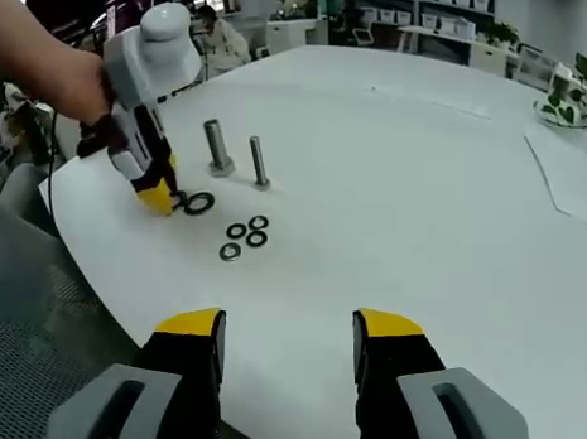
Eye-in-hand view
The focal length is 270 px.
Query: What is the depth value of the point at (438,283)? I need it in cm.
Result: It's roughly 18.9 cm from the lens.
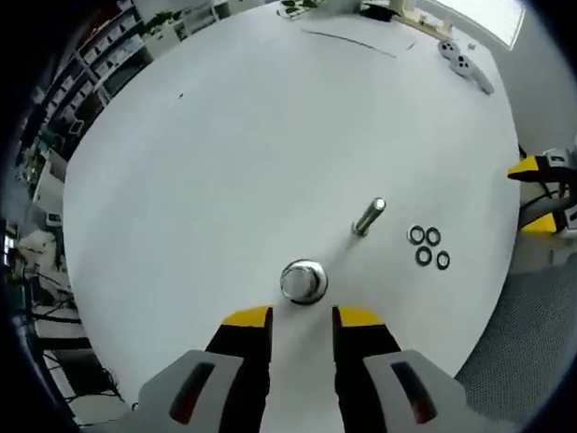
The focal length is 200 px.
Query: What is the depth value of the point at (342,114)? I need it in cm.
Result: It's roughly 21.7 cm from the lens.
